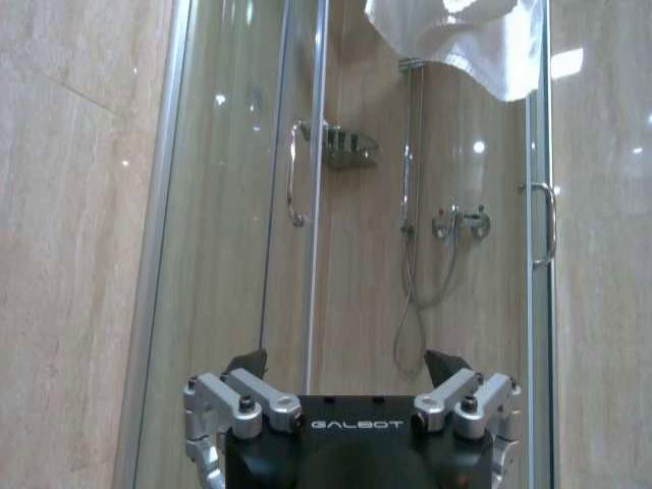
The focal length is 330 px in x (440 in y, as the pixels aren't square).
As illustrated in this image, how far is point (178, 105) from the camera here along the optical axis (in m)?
0.83

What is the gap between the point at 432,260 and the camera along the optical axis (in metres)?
1.26

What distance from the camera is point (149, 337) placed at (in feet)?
2.46

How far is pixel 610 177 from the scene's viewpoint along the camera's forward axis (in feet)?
3.32

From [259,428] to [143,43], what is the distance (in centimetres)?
91.1

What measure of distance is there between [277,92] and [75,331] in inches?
21.78

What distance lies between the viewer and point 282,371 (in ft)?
1.86

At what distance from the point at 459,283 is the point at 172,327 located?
3.095 ft

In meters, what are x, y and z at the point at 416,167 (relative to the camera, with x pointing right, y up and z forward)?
(0.355, 0.257, 1.348)

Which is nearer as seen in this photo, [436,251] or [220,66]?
[220,66]

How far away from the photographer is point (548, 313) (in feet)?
2.33

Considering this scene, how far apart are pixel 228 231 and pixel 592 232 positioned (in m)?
1.07

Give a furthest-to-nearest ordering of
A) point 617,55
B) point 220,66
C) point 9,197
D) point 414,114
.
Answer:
point 414,114 > point 617,55 > point 220,66 > point 9,197

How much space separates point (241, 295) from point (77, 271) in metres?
0.36

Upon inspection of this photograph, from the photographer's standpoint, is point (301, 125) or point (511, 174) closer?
point (301, 125)

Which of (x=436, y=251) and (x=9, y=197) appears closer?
(x=9, y=197)

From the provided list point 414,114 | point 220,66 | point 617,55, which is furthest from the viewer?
point 414,114

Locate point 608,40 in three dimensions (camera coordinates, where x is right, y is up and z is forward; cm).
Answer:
(91.3, 51.7, 107.3)

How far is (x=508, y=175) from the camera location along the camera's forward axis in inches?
45.29

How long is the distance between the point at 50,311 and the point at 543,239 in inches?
40.33

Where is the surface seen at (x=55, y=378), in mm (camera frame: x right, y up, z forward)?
(-539, -188, 646)

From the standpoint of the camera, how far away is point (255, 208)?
64.1 cm

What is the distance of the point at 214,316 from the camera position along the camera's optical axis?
0.66 m
